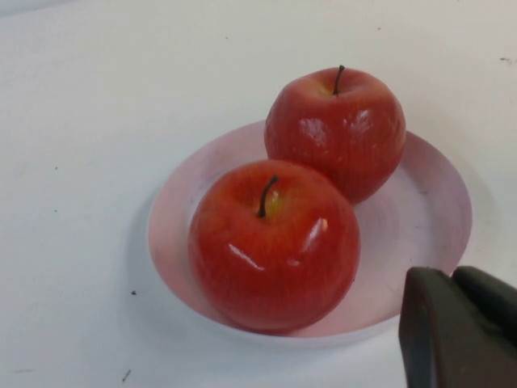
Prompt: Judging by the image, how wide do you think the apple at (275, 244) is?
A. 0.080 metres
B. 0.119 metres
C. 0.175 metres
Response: A

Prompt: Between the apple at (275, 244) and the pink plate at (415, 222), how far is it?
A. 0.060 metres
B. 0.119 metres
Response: B

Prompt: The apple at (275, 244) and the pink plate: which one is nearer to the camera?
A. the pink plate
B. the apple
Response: B

